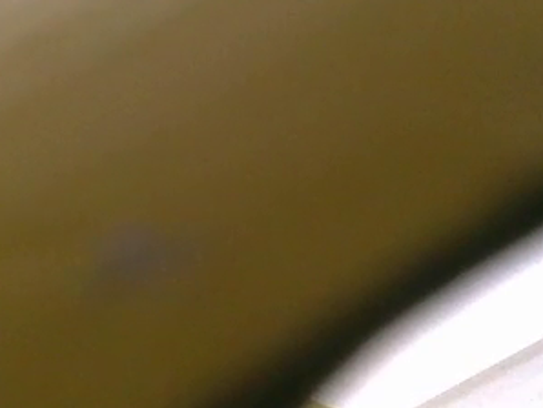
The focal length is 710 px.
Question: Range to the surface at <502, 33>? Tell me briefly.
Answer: It's roughly 6.3 inches from the lens.

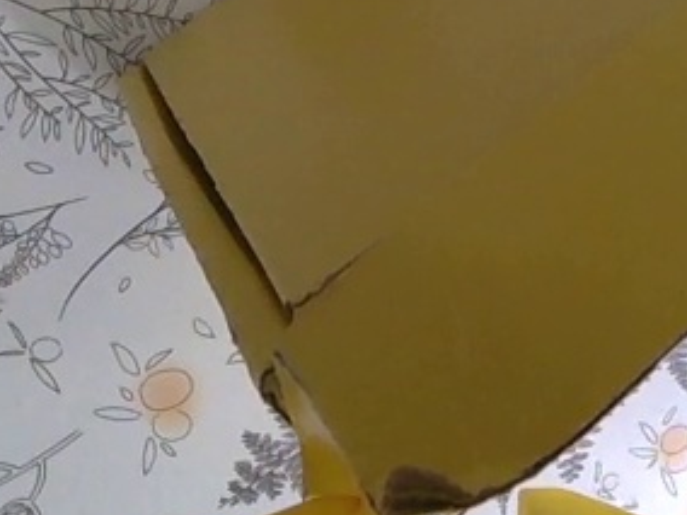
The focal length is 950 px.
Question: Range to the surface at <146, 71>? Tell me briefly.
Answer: It's roughly 8.0 inches from the lens.

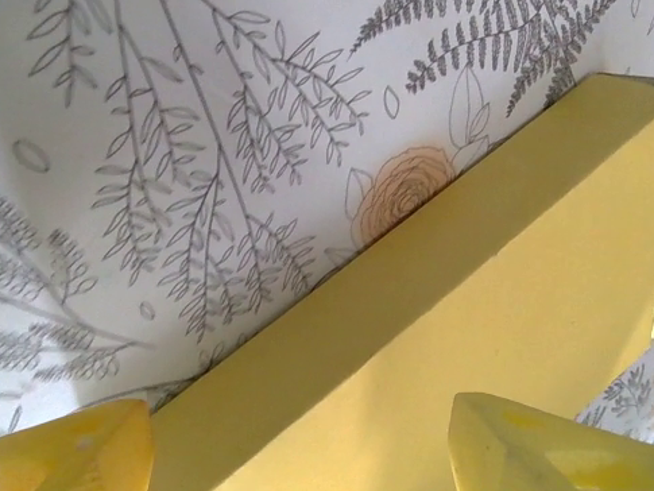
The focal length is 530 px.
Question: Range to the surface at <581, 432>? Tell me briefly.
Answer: It's roughly 3.0 inches from the lens.

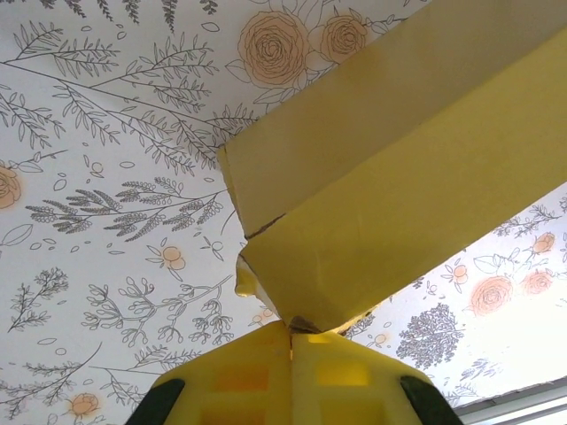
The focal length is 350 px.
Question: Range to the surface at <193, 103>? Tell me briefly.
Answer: It's roughly 7.7 inches from the lens.

